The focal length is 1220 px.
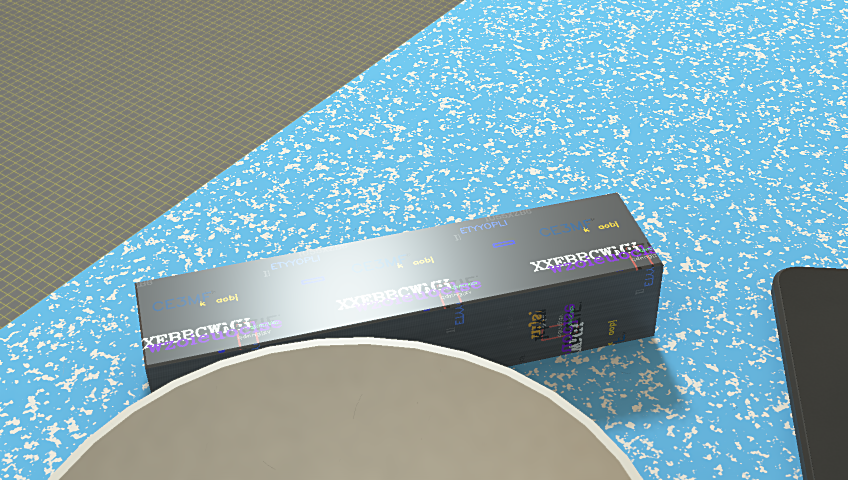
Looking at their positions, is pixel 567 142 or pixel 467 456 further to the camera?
pixel 567 142

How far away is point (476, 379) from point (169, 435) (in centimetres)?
9.6

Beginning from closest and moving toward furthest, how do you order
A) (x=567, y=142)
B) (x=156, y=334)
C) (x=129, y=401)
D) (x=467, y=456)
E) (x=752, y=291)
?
(x=467, y=456) → (x=156, y=334) → (x=129, y=401) → (x=752, y=291) → (x=567, y=142)

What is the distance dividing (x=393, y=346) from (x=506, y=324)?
0.065 meters

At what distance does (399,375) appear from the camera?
0.390 m

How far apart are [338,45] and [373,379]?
4.936 ft

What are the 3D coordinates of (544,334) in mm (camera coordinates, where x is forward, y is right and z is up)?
(444, 44, -34)

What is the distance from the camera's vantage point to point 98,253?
4.896 ft

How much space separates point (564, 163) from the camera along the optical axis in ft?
1.792

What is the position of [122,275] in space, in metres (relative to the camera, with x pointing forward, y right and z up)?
(0.496, -0.122, -0.014)

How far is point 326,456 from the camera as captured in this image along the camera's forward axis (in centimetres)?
39.4

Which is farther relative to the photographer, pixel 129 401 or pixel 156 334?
pixel 129 401

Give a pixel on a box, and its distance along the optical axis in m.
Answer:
[422, 291], 0.429 m

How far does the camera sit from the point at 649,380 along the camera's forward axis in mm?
444

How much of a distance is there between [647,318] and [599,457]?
0.109 meters

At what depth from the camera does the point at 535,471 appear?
0.375 meters

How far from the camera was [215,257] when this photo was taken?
1.649ft

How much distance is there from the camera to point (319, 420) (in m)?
0.394
